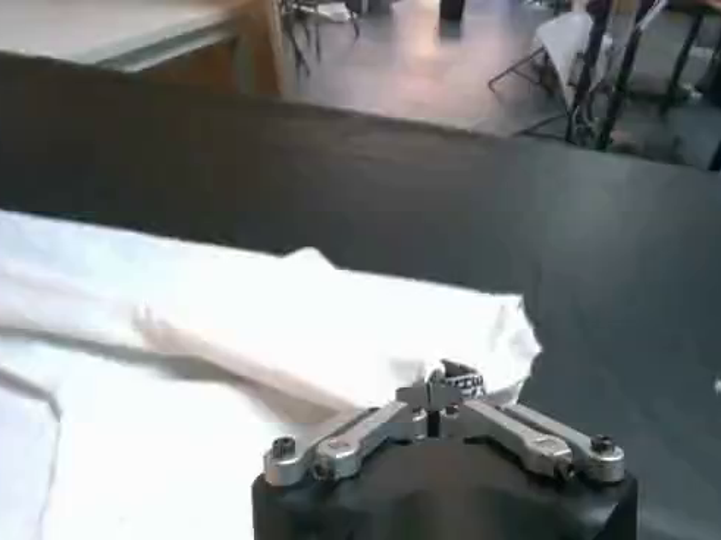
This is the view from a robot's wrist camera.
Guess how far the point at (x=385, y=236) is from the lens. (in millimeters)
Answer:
399 mm
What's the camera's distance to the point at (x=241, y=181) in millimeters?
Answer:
476 mm
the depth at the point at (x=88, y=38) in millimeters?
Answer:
900 mm
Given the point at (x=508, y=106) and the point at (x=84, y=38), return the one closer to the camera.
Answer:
the point at (x=84, y=38)
